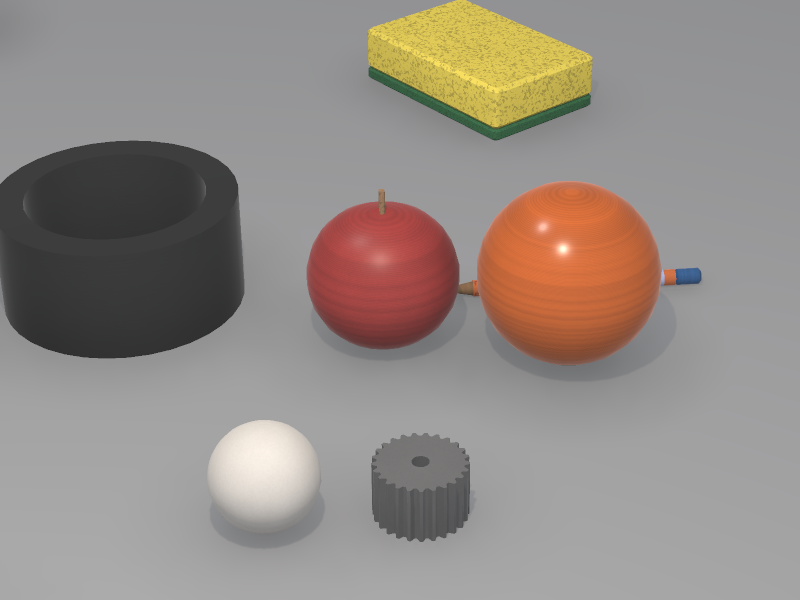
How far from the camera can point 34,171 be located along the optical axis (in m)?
0.761

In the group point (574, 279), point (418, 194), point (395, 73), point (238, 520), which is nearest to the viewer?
point (238, 520)

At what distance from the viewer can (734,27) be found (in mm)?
1011

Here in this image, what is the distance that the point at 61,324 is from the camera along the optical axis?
0.718m

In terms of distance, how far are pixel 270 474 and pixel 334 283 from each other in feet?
0.386

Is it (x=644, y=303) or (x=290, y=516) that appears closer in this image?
(x=290, y=516)

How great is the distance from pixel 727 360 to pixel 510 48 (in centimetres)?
26.4

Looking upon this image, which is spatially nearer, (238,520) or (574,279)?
(238,520)

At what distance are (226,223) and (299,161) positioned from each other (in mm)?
151

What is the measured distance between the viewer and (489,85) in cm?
87.9

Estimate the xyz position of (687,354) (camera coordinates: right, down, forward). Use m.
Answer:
(0.117, 0.022, 0.720)

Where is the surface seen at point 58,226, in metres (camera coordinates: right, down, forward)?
(-0.149, -0.032, 0.775)

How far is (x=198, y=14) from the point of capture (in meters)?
1.036

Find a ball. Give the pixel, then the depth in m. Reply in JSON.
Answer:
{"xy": [569, 273], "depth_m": 0.668}

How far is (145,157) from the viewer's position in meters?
0.774

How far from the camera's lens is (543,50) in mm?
915

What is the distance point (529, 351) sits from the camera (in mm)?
693
